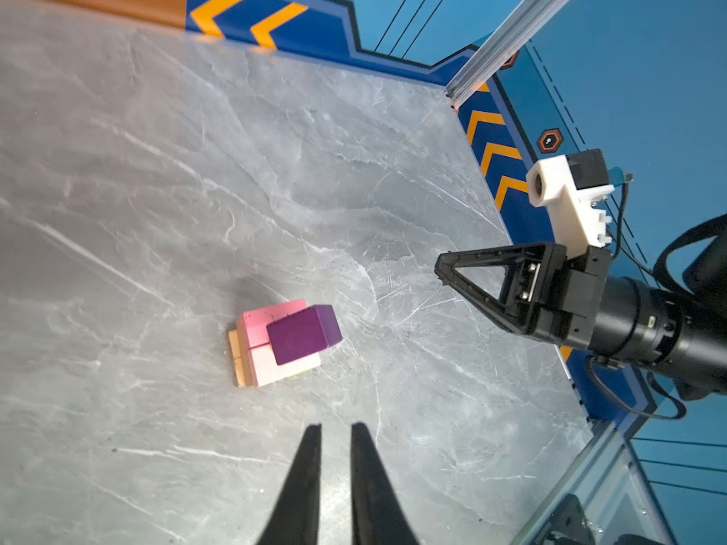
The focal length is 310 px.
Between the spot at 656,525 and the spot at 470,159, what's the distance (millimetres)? My estimate is 716 mm.
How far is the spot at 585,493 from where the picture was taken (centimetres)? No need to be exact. I'd estimate 53 cm.
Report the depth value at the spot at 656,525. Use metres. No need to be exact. About 0.61 m.
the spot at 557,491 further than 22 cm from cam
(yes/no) yes
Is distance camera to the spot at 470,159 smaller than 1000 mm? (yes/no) yes
